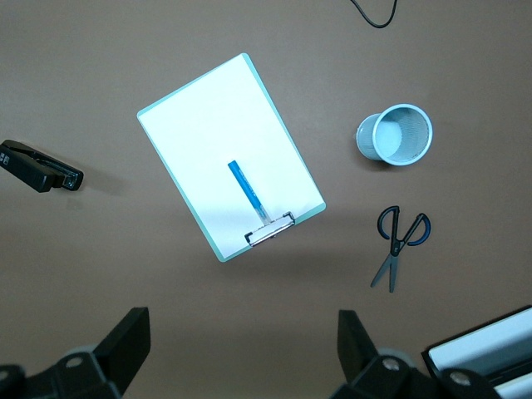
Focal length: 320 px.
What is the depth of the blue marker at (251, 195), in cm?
56.8
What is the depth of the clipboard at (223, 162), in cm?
57.2
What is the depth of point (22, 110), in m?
0.56
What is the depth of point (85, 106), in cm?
56.3
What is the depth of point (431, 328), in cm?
61.2
